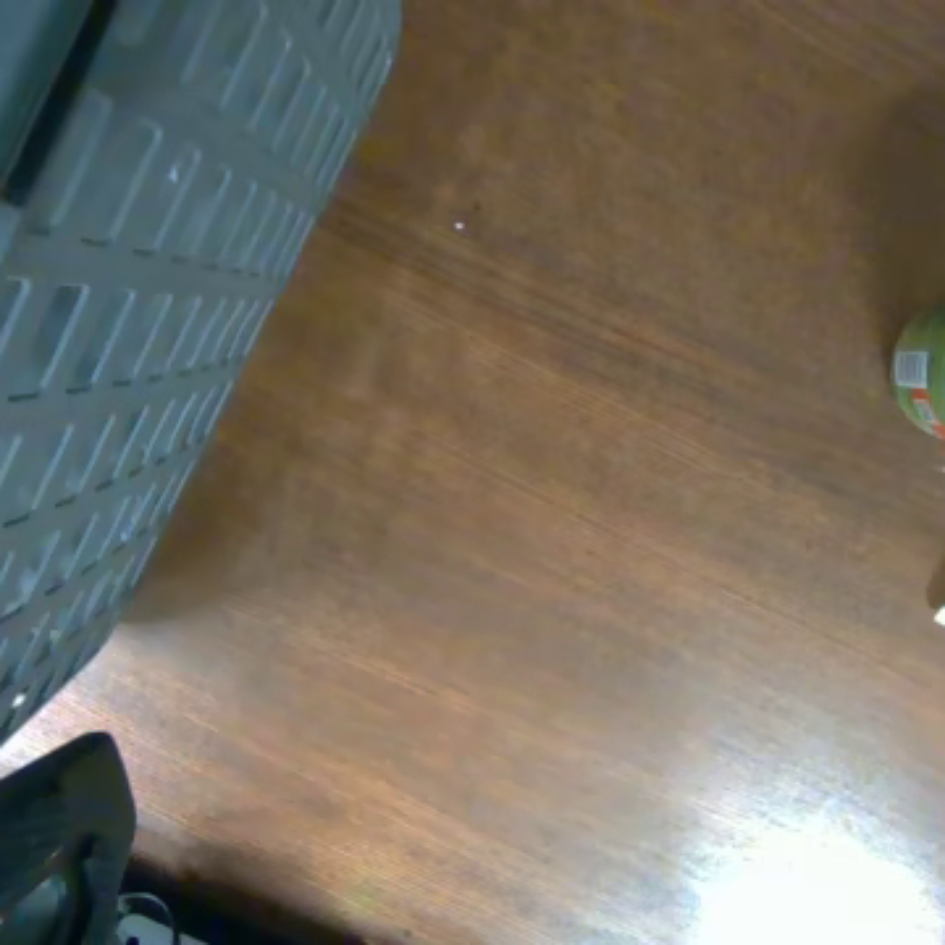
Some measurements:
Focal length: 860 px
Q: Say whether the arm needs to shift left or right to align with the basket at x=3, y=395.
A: left
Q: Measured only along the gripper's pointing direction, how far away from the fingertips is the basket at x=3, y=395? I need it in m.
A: 0.087
